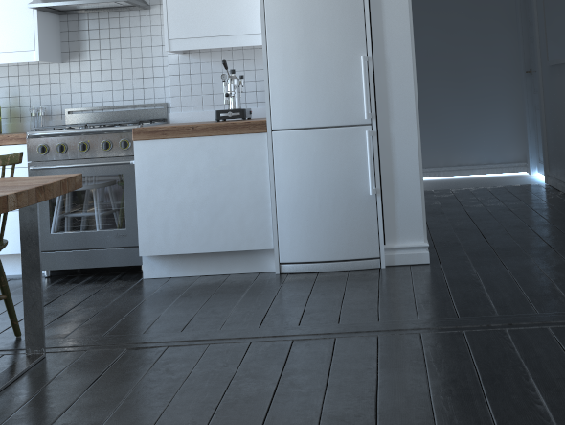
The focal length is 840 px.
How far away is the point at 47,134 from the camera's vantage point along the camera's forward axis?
519 centimetres

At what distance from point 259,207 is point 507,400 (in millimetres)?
2415

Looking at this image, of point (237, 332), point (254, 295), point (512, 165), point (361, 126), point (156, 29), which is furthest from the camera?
point (512, 165)

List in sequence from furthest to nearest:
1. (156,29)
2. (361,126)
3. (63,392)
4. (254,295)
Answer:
(156,29) > (361,126) > (254,295) > (63,392)

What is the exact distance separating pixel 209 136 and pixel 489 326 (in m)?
2.06

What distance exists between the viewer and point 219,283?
190 inches

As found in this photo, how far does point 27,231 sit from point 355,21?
2.15 metres

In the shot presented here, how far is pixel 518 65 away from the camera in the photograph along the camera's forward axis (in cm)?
933

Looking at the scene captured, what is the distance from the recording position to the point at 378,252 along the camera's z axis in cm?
488

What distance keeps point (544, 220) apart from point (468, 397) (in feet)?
11.7

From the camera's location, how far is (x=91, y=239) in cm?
526

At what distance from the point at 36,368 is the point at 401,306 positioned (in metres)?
1.59

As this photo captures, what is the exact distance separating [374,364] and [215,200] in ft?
6.47

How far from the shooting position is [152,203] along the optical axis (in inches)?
197

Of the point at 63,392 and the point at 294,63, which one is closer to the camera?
the point at 63,392

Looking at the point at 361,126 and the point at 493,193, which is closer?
the point at 361,126

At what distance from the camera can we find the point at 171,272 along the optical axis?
5.11 m

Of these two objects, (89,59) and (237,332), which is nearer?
(237,332)

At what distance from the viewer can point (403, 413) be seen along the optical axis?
2.73 m

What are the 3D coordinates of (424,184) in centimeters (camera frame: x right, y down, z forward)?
(155, -29, 919)

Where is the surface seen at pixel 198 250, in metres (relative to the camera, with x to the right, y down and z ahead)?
(-0.48, 0.21, 5.00)

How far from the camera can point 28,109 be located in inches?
232

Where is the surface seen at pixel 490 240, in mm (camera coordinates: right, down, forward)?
(1342, 181, 5476)
